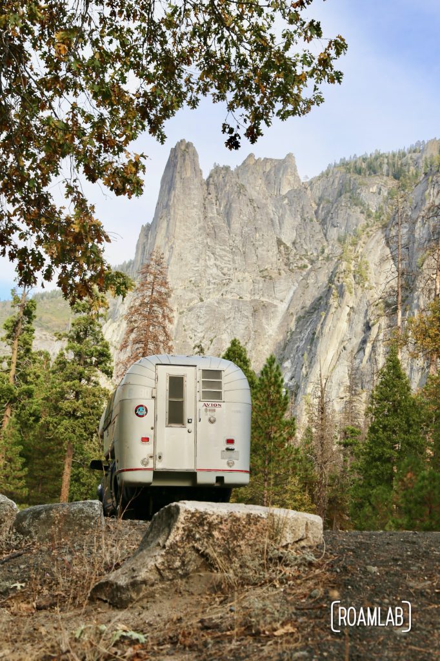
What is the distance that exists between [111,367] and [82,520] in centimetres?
2379

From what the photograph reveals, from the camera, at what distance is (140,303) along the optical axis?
3372 centimetres

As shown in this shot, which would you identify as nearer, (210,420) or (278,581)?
(278,581)

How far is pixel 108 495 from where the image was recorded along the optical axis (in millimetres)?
13531

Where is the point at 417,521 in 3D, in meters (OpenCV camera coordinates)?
(3.83, 3.71, 11.42)

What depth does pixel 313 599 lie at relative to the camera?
4090mm

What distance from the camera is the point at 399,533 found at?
6.76 metres

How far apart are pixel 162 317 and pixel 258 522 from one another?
28.3 meters

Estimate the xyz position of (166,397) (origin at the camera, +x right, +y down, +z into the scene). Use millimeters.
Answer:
(-1030, 1289, 11273)

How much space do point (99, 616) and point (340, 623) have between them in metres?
1.87

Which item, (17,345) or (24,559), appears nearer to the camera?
(24,559)

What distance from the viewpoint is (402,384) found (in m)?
23.6

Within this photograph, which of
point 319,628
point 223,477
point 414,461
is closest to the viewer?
point 319,628

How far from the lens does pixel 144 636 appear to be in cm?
396

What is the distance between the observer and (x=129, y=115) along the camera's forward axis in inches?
288

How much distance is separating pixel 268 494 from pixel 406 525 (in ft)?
32.8

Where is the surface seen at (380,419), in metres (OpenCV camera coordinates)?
(6.44, 3.55, 23.58)

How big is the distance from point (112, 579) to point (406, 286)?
1417 inches

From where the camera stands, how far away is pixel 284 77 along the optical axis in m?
7.10

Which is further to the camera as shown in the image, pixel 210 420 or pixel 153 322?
pixel 153 322

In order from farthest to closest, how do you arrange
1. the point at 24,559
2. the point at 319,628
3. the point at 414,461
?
the point at 414,461 > the point at 24,559 > the point at 319,628

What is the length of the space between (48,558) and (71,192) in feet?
14.5

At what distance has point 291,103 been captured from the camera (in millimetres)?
7355
